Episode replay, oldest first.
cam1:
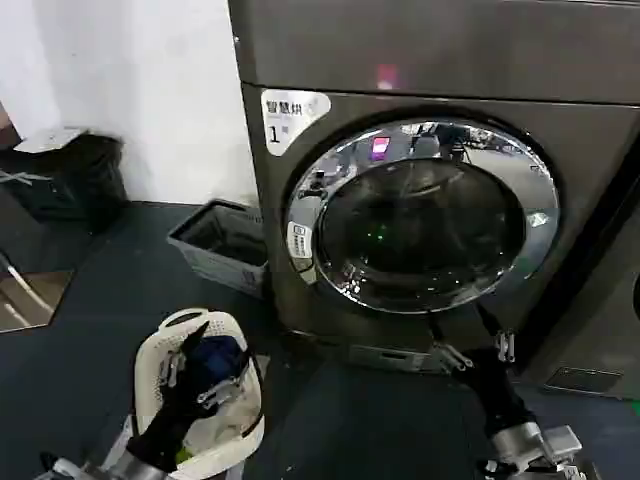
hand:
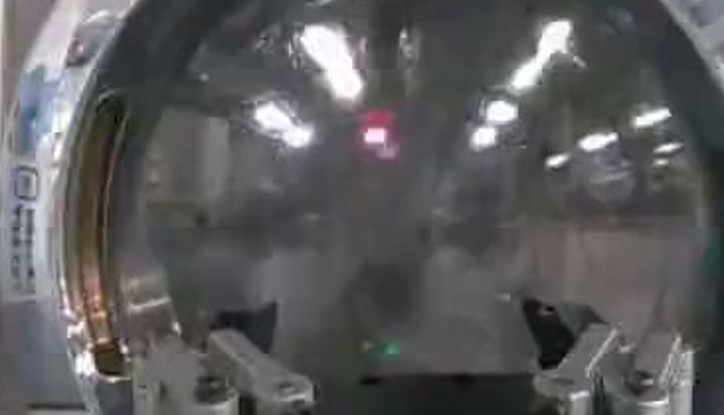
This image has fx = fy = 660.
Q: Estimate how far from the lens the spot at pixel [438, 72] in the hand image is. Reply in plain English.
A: The scene depth at the spot at pixel [438, 72] in the hand image is 45.5 centimeters.
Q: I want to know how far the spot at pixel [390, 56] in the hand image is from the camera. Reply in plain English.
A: Along the camera's viewing axis, the spot at pixel [390, 56] in the hand image is 46.4 centimeters out.
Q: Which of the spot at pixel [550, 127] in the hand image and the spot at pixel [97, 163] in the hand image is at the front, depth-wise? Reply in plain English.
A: From the camera's viewpoint, the closer of the spot at pixel [550, 127] in the hand image and the spot at pixel [97, 163] in the hand image is the spot at pixel [550, 127] in the hand image.
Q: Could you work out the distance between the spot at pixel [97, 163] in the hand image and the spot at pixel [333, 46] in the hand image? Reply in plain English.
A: The Euclidean distance from the spot at pixel [97, 163] in the hand image to the spot at pixel [333, 46] in the hand image measures 20.1 centimeters.
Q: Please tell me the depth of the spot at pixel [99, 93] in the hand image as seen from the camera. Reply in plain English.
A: Relative to the camera, the spot at pixel [99, 93] in the hand image sits at a depth of 48.1 centimeters.
